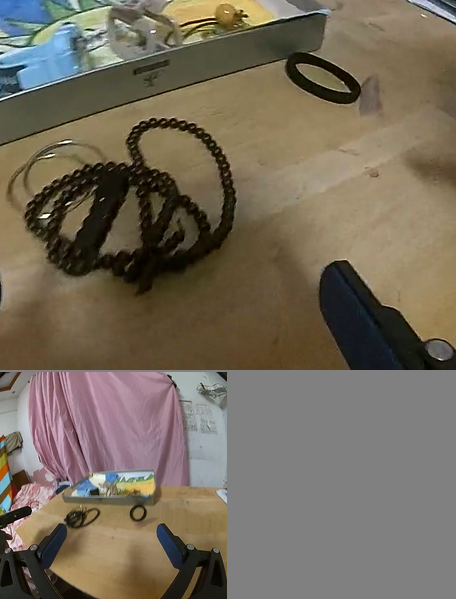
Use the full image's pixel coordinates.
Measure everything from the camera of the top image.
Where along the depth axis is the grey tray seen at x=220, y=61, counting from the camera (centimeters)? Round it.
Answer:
26 cm
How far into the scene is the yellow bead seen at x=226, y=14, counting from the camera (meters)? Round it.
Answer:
0.29 m
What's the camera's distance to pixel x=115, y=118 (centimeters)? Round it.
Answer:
23 cm
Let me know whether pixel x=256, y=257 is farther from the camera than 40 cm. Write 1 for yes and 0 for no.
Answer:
0
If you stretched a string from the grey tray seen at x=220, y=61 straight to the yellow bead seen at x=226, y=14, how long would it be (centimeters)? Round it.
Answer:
6 cm
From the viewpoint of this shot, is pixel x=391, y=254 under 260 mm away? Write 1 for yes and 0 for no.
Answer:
1
